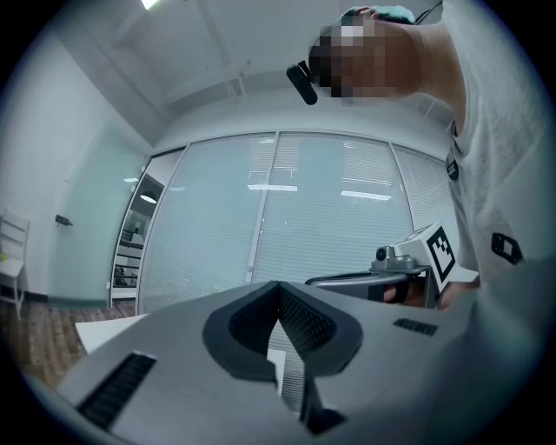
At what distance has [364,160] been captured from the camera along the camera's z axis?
0.930m

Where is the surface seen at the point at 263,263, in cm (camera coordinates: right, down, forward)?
(-9.6, 26.2, 76.5)

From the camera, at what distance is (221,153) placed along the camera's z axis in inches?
44.96

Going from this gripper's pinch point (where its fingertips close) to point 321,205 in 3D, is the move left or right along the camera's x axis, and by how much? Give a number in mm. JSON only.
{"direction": "right", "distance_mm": 274}

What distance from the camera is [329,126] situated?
3.587 feet

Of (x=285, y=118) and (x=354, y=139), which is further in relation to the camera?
(x=285, y=118)

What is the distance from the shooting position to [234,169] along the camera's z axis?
3.428 feet

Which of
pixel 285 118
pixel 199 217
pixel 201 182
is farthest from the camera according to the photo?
pixel 285 118

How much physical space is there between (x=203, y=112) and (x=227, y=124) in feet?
2.825

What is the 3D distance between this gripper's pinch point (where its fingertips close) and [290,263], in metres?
0.671

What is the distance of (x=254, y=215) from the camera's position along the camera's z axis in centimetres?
88.0

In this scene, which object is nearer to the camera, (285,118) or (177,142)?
(285,118)

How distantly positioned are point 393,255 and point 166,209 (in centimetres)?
152.1

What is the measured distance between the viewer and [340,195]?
853 mm

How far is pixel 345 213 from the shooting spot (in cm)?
80.8

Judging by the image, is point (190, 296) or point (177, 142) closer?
point (190, 296)

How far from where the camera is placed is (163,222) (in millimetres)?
979

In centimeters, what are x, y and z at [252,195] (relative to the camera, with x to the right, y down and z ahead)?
(-19.8, -18.6, 93.3)

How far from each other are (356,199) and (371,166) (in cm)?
37.9

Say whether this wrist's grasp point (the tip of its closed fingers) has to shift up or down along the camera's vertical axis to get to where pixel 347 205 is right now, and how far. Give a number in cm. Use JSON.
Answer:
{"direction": "up", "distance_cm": 15.5}

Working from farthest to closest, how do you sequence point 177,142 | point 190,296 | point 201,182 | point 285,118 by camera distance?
point 177,142 → point 285,118 → point 201,182 → point 190,296

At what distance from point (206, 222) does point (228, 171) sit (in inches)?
18.33

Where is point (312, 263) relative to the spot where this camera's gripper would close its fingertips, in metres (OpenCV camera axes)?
(0.184, 0.200, 0.621)

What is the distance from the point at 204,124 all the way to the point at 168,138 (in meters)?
0.711

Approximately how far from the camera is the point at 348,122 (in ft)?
3.603

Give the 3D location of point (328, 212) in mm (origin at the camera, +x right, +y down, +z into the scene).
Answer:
(322, -53, 824)

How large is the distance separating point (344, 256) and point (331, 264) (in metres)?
0.094
